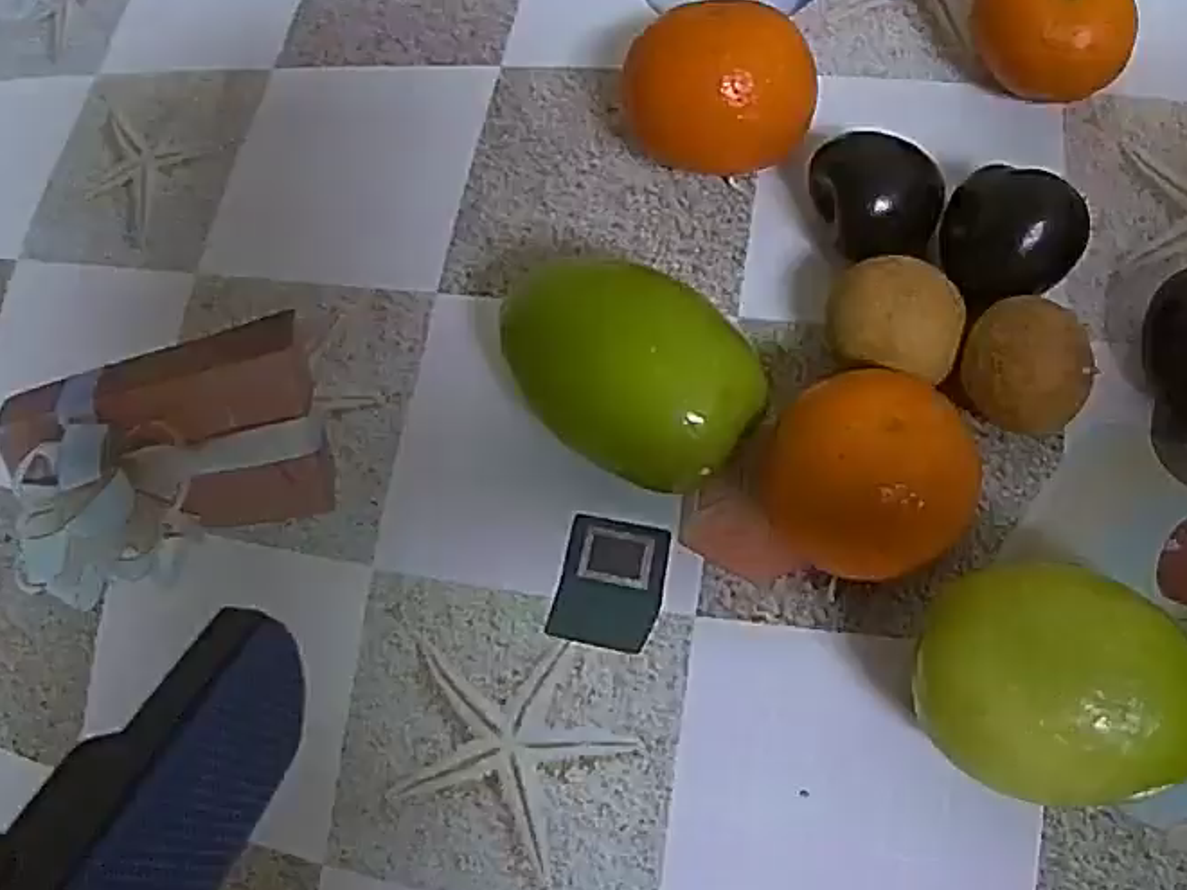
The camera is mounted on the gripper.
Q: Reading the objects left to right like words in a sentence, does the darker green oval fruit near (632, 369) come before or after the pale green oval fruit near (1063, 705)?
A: Before.
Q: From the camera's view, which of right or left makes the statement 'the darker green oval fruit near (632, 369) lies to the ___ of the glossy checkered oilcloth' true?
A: Left.
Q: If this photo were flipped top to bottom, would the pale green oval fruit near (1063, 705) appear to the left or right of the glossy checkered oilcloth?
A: Right.
